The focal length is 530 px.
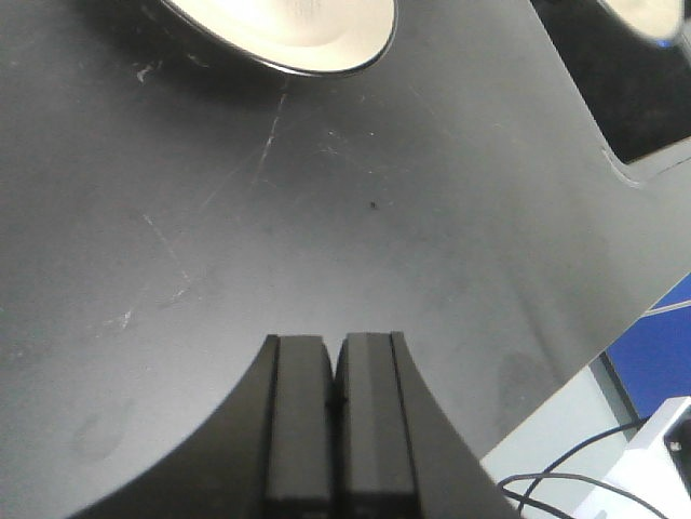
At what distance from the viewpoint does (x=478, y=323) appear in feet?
1.346

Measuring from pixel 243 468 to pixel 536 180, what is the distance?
50.5 cm

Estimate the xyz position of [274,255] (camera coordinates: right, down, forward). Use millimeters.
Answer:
(-37, 12, 338)

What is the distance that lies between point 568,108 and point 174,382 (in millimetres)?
531

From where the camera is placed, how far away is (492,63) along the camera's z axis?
0.555 m

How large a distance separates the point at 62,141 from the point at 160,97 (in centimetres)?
6.8

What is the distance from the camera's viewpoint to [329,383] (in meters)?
0.096

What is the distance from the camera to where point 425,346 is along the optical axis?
14.76 inches

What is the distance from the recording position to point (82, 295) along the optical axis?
26.8 cm

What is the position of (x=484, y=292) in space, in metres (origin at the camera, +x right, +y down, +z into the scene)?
(0.121, 0.045, 0.427)

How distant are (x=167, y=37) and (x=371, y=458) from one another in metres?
0.343

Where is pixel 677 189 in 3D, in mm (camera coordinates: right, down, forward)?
(438, -59, 685)

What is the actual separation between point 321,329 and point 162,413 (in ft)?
0.352

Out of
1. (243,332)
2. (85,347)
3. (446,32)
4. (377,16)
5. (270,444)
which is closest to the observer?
(270,444)

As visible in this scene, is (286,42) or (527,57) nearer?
(286,42)

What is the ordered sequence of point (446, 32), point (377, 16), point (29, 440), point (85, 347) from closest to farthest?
1. point (29, 440)
2. point (85, 347)
3. point (377, 16)
4. point (446, 32)

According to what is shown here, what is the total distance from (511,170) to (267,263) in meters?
0.283

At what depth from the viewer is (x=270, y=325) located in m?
0.318

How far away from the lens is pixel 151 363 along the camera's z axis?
27.4 centimetres

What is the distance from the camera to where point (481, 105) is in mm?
518

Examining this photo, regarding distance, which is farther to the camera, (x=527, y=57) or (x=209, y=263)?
(x=527, y=57)

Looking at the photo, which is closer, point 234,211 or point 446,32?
point 234,211

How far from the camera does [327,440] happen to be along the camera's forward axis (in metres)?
0.080
